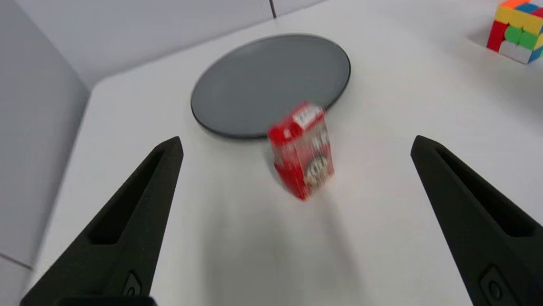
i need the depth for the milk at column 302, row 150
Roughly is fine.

Around 26 centimeters

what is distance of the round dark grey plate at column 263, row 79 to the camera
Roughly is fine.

Around 45 centimeters

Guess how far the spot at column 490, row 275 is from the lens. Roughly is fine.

Around 8 centimeters

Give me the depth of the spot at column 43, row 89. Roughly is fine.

Around 47 centimeters

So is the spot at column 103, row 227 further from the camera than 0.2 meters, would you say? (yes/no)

No

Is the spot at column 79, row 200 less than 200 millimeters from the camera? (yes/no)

No

